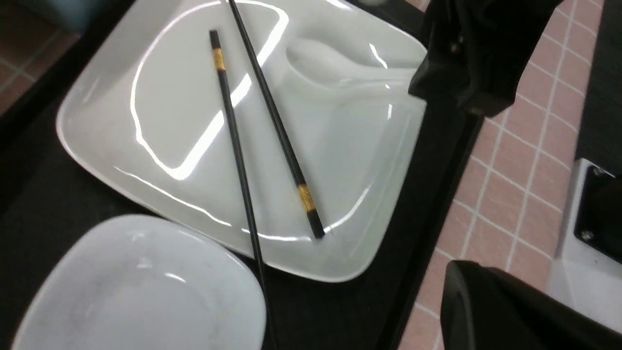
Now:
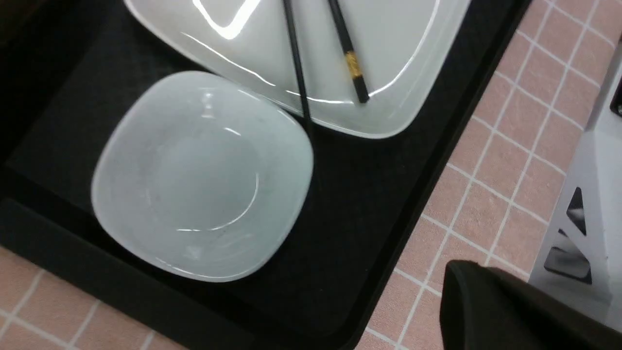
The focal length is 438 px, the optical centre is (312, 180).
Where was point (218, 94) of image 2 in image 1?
[159, 239]
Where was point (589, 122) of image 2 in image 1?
[556, 251]
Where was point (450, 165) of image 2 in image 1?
[418, 305]
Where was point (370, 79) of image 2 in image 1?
[324, 213]
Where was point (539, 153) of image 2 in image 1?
hidden
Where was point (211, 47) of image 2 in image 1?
[158, 187]
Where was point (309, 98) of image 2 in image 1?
[262, 236]
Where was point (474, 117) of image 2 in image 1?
[438, 250]
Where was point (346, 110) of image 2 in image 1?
[302, 248]
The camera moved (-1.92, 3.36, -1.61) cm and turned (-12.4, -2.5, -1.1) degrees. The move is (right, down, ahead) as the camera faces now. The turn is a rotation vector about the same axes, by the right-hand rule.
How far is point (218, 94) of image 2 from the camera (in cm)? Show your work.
In image 1: (159, 239)
Lens distortion: small
Corrected for the turn = (159, 239) rotated by (12.4, 2.5, 1.1) degrees = (181, 141)
Disparity in y = 141 − 94 = 47 px
Pixels from centre = 141 − 180 = -39 px
Depth = (focal length × move down − pixels from centre × move ahead) / disparity = (438 × 3.36 − (-39) × (-1.61)) / 47 = (1471.68 − 62.79) / 47 = 1408.89 / 47 = 30.0 cm
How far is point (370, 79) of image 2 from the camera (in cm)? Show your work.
In image 1: (324, 213)
Lens distortion: small
Corrected for the turn = (324, 213) rotated by (12.4, 2.5, 1.1) degrees = (344, 118)
Disparity in y = 118 − 79 = 39 px
Pixels from centre = 118 − 180 = -62 px
Depth = (focal length × move down − pixels from centre × move ahead) / disparity = (438 × 3.36 − (-62) × (-1.61)) / 39 = (1471.68 − 99.82) / 39 = 1371.86 / 39 = 35.2 cm
